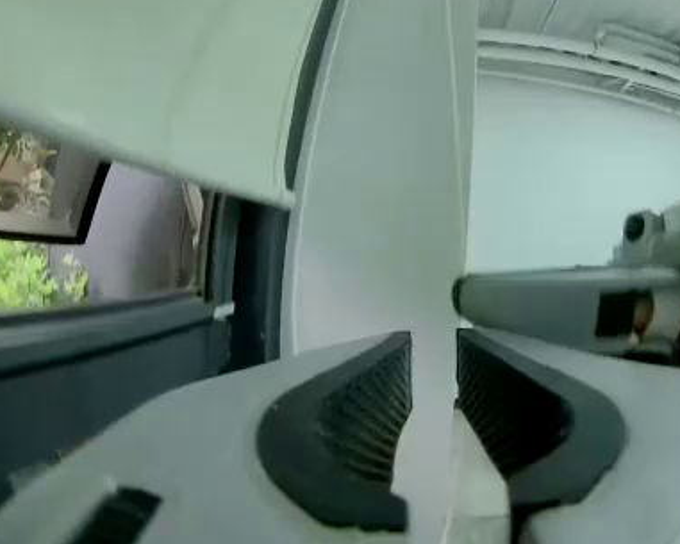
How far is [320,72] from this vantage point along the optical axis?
32.1cm

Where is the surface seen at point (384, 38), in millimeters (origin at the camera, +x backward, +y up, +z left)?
(-285, 324, -43)

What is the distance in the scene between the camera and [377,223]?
316mm

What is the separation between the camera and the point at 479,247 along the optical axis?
1.602 metres

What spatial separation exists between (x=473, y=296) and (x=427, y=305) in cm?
19.8

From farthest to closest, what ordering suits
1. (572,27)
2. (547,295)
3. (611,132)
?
(611,132)
(572,27)
(547,295)

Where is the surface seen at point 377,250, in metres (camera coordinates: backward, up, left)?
(-0.320, 0.025, -0.044)

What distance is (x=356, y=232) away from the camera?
327mm

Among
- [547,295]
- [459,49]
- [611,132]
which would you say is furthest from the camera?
[611,132]

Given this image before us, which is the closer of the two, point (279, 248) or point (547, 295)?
point (547, 295)

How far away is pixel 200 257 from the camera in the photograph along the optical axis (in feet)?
1.013

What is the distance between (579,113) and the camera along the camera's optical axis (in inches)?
47.89

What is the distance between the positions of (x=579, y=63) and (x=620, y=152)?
0.801 m

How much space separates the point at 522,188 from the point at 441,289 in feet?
5.539

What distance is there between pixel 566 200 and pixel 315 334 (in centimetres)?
192.3

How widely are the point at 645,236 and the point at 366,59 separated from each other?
1.238 feet

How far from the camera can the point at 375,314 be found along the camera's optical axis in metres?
0.327

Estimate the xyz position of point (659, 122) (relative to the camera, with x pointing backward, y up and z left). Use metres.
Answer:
(-0.944, 1.095, -2.545)

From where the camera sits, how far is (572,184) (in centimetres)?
133.0

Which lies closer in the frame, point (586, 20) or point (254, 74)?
point (254, 74)

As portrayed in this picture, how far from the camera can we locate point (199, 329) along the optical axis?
30.6cm

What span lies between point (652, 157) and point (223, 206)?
269.5 cm

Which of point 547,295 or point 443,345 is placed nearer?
point 547,295
